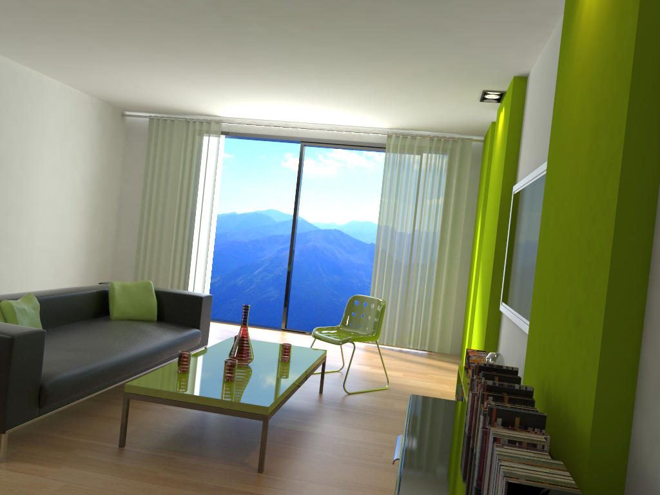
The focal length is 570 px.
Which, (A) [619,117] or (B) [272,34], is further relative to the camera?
(B) [272,34]

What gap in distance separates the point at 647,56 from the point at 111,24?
377 cm

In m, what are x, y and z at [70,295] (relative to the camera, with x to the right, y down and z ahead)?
(-1.99, 0.37, 4.39)

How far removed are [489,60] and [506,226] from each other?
4.07ft

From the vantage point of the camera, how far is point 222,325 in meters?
7.28

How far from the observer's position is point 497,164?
489 centimetres

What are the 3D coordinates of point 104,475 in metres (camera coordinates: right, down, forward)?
(-1.08, 1.09, 2.73)

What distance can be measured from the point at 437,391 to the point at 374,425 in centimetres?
128

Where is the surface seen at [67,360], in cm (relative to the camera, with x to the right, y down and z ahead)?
(-155, 67, 338)

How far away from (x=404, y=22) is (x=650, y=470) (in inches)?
116

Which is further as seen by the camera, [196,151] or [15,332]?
[196,151]

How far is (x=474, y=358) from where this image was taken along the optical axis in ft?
13.1

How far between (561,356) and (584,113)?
0.86 m

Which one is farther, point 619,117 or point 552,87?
point 552,87

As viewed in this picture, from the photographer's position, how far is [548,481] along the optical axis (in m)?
1.23

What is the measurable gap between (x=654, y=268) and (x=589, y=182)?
443 mm

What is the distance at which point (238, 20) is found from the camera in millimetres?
3839

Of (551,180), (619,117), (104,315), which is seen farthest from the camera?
(104,315)

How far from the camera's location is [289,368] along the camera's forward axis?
3.84 meters

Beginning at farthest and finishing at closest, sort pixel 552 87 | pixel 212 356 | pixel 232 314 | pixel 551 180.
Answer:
pixel 232 314 → pixel 212 356 → pixel 552 87 → pixel 551 180

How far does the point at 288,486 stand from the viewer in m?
2.82

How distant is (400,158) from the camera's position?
6.91 m

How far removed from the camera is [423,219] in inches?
271
